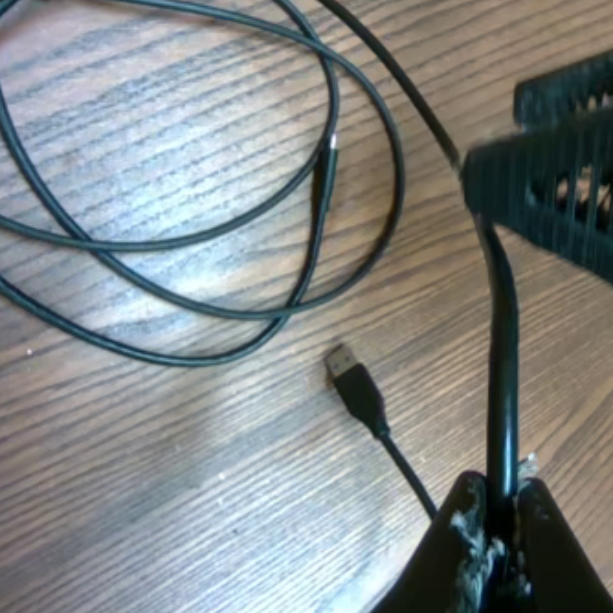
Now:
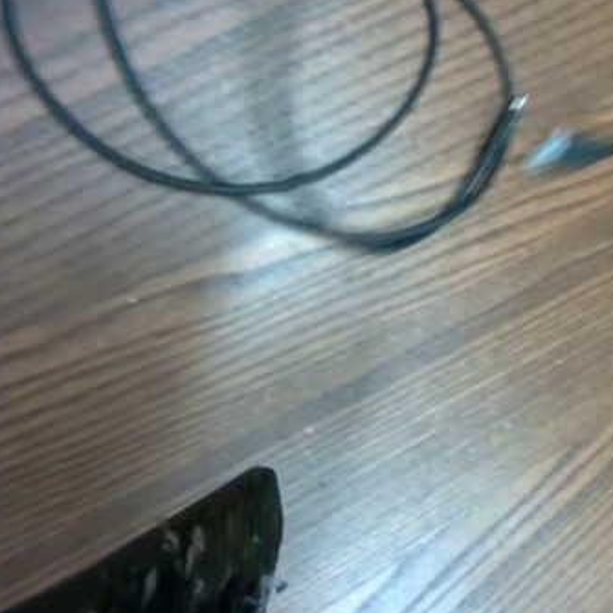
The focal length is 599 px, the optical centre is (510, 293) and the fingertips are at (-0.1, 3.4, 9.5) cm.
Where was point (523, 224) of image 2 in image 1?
[432, 265]
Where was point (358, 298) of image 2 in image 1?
[272, 340]
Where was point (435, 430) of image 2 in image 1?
[351, 468]
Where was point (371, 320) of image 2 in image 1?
[285, 361]
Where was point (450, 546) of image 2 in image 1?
[369, 583]
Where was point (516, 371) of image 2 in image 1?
[429, 405]
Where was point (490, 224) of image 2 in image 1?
[400, 266]
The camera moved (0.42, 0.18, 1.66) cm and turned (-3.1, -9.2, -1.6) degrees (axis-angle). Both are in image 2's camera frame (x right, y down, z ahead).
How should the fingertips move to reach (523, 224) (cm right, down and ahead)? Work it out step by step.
Same point in image 1: (432, 265)
Lens distortion: small
Without the rotation = (432, 265) rotated by (3.1, 9.2, 1.6) degrees = (530, 232)
Parallax in y = 232 - 224 = 8 px, too small to triangulate
Depth ≈ 30.2 cm
Right of the camera = (x - centre x) * depth / focal length = (523 - 510) * 30.2 / 599 = 0.7 cm
Down from the camera = (y - centre y) * depth / focal length = (224 - 293) * 30.2 / 599 = -3.5 cm
Offset = (right, down, depth) - fingertips = (0.7, -3.5, 30.2) - (-0.1, 3.4, 9.5) = (0.8, -6.9, 20.7) cm
Is that point where the fingertips would close? no
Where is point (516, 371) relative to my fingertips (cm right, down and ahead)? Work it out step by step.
Same point in image 1: (429, 405)
Lens distortion: small
Without the rotation = (429, 405) rotated by (3.1, 9.2, 1.6) degrees = (523, 370)
Parallax in x = 523 - 516 = 7 px, too small to triangulate
Depth ≈ 30.6 cm
Right of the camera = (x - centre x) * depth / focal length = (516 - 510) * 30.6 / 599 = 0.3 cm
Down from the camera = (y - centre y) * depth / focal length = (371 - 293) * 30.6 / 599 = 4.0 cm
Offset = (right, down, depth) - fingertips = (0.3, 4.0, 30.6) - (-0.1, 3.4, 9.5) = (0.4, 0.6, 21.1) cm
Is that point where the fingertips would close? no
